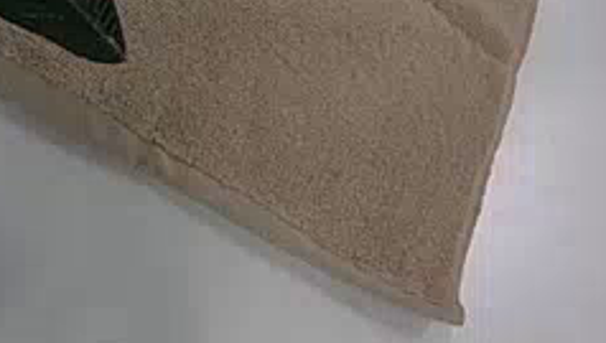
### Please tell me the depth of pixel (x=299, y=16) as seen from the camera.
About 0.306 metres

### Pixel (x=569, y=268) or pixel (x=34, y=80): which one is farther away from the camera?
Pixel (x=569, y=268)

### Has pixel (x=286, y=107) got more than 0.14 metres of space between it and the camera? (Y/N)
Y

